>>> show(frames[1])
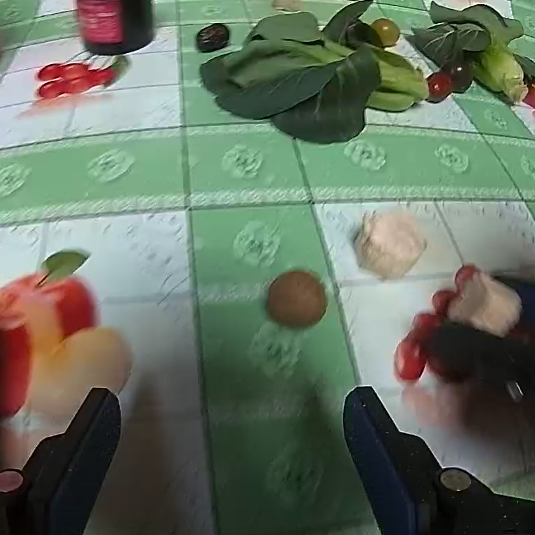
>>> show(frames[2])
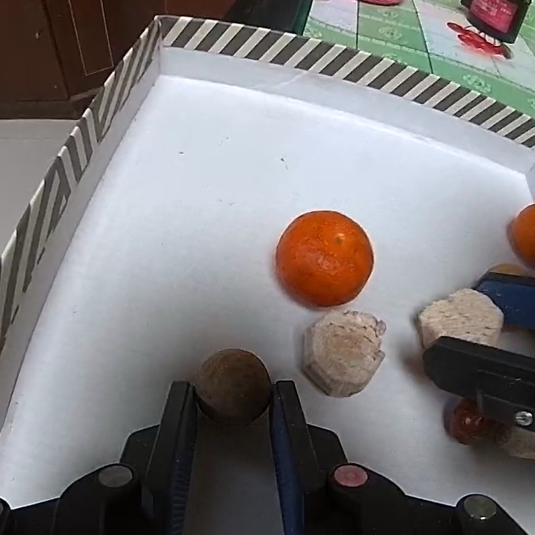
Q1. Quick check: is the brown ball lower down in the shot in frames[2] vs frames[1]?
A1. yes

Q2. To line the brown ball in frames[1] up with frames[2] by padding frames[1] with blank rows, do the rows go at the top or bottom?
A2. top

